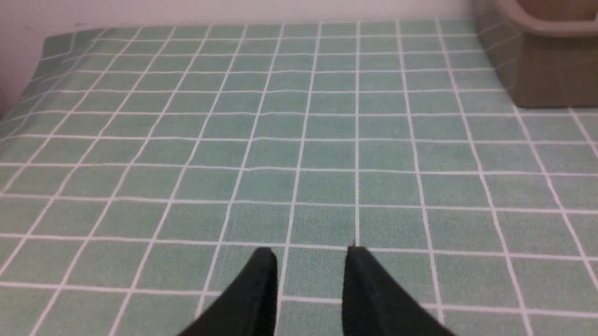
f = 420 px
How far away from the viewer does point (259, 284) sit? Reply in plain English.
Measured from the camera, point (259, 284) is 93 mm away.
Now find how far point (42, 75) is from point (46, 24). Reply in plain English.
The vector from point (46, 24) to point (42, 75) has a length of 143 mm.
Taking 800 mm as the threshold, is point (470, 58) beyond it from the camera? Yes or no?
no
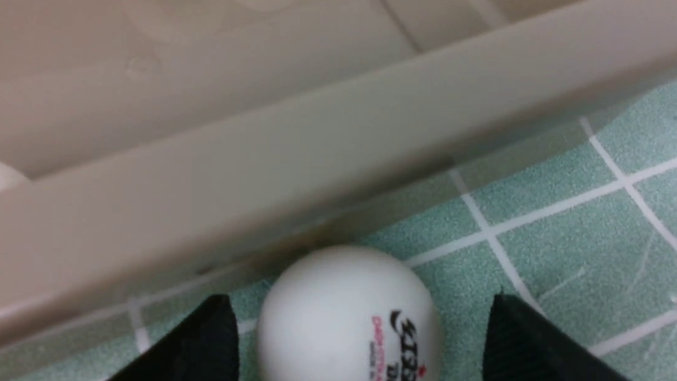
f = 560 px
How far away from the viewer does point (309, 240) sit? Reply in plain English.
Measured from the camera, point (309, 240) is 133 mm away.
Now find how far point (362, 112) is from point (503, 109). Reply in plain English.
The vector from point (503, 109) to point (362, 112) has a length of 16 mm.
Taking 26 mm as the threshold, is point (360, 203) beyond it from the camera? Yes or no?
yes
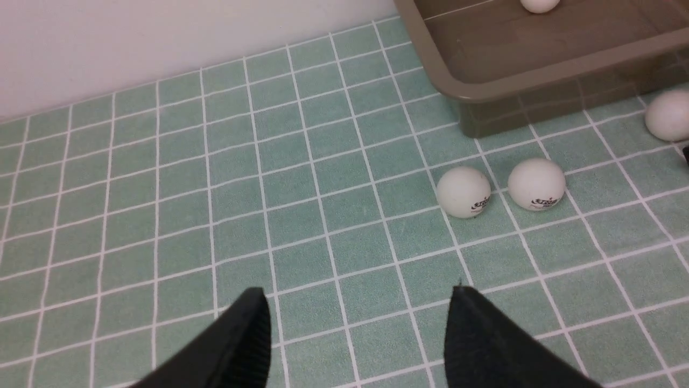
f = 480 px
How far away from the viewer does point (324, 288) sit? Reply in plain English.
Measured from the camera, point (324, 288) is 370 mm away.
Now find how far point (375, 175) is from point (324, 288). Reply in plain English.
The vector from point (324, 288) to point (375, 175) has a length of 110 mm.
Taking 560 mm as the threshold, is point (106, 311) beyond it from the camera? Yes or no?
no
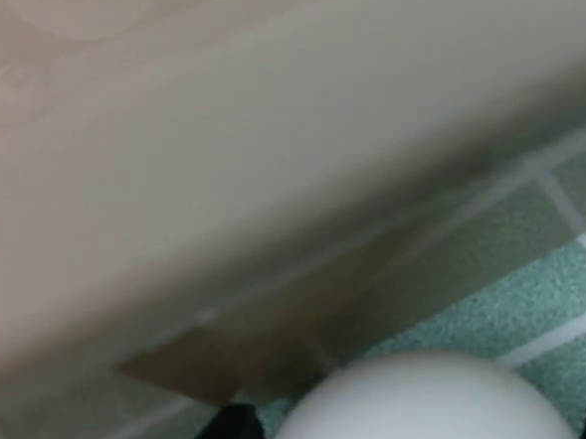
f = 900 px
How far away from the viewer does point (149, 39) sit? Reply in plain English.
Measured from the camera, point (149, 39) is 185 mm away.
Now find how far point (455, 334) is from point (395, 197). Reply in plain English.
The vector from point (395, 197) to point (455, 334) has a length of 97 mm.
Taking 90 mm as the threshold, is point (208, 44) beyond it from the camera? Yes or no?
yes
